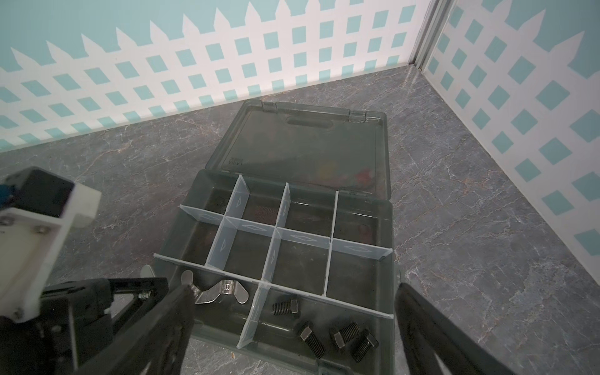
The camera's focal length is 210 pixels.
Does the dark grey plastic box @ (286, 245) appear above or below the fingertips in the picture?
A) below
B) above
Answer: B
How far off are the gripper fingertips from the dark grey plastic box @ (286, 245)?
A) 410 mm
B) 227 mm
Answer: B
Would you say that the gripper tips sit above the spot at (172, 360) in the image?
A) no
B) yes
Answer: B
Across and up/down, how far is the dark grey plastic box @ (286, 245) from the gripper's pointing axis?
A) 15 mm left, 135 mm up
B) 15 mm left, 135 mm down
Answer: B
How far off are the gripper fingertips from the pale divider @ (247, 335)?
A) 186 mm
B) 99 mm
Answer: A
